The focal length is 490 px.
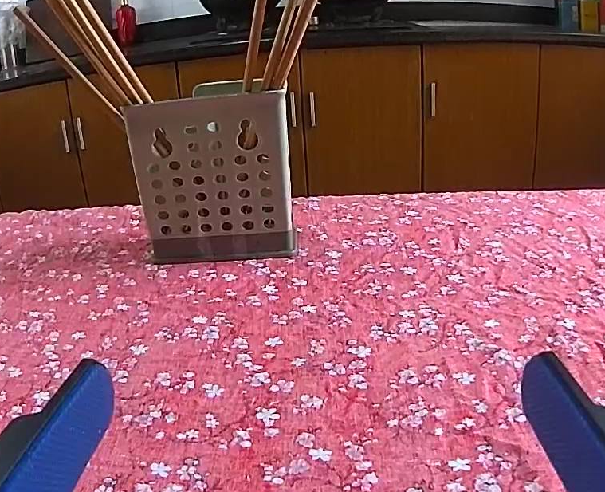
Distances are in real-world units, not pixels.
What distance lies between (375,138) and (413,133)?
0.127m

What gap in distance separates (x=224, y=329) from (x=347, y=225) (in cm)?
19.1

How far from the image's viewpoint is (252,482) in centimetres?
22.0

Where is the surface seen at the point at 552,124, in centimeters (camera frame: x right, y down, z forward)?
(86.5, -41.2, 151.2)

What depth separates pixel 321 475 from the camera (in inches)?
8.74

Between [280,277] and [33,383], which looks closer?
[33,383]

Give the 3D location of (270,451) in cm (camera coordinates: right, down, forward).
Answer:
(-1.7, 10.6, 23.7)

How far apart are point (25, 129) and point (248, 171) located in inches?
57.38

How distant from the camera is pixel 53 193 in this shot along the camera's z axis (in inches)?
62.40

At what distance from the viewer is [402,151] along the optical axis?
1555mm

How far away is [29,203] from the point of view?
1.598 metres

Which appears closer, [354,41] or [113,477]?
[113,477]

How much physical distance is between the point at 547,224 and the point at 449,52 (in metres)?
1.138

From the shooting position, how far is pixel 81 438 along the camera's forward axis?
9.4 centimetres

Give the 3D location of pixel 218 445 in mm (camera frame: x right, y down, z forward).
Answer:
(-44, 105, 243)

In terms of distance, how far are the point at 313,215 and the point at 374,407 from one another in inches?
10.69

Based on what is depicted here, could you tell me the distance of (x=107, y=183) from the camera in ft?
5.162

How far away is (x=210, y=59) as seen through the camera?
140.9cm

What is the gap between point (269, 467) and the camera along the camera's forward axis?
22.8 cm

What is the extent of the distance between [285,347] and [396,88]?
4.296 feet

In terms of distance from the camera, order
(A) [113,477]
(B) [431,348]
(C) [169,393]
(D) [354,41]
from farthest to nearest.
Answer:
(D) [354,41] > (B) [431,348] > (C) [169,393] > (A) [113,477]

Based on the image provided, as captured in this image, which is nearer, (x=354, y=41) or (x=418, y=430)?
(x=418, y=430)

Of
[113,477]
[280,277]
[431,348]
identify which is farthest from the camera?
[280,277]
